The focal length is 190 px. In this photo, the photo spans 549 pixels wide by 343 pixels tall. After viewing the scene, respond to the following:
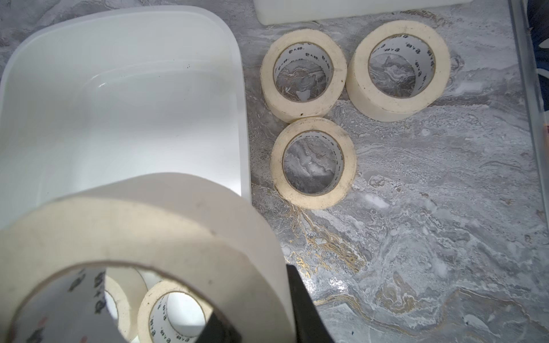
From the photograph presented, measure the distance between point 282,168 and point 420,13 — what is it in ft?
1.013

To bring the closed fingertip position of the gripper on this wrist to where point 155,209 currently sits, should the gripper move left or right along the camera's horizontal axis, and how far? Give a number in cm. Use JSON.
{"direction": "left", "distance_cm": 3.0}

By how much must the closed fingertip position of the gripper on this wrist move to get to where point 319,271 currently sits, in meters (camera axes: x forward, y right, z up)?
(0.179, 0.076, -0.088)

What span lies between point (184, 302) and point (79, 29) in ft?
1.300

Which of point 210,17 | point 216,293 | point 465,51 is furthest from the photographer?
point 465,51

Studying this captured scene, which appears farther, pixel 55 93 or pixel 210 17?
pixel 55 93

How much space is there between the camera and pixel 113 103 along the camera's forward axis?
327 millimetres

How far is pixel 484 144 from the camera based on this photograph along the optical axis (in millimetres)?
263

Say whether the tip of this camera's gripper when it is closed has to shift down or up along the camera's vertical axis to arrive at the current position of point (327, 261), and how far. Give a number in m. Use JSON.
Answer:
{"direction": "down", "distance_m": 0.074}

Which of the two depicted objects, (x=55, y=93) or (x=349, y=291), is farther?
(x=55, y=93)

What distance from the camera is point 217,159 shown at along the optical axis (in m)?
0.300

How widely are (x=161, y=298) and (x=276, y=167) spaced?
234mm

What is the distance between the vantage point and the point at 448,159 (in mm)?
267

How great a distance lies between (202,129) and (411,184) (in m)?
0.319

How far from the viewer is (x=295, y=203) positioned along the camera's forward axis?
25.1 cm

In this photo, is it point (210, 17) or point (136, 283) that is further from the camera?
point (136, 283)

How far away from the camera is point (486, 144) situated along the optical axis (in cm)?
26.3

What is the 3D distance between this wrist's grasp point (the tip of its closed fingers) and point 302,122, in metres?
0.201

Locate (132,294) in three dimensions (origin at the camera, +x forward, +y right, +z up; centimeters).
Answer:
(27.0, -18.6, -16.6)

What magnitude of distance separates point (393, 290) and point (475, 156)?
205 mm

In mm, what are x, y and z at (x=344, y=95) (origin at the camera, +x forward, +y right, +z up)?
(290, 119, 102)

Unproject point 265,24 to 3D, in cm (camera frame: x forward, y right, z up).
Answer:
(30.5, -0.1, 21.2)

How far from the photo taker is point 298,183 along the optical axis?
0.287 meters

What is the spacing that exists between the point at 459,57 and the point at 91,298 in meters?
0.456

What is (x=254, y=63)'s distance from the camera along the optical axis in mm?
311

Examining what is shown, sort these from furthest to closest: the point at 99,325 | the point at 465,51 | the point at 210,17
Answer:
the point at 465,51 → the point at 210,17 → the point at 99,325

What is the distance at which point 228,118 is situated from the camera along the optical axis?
0.995 ft
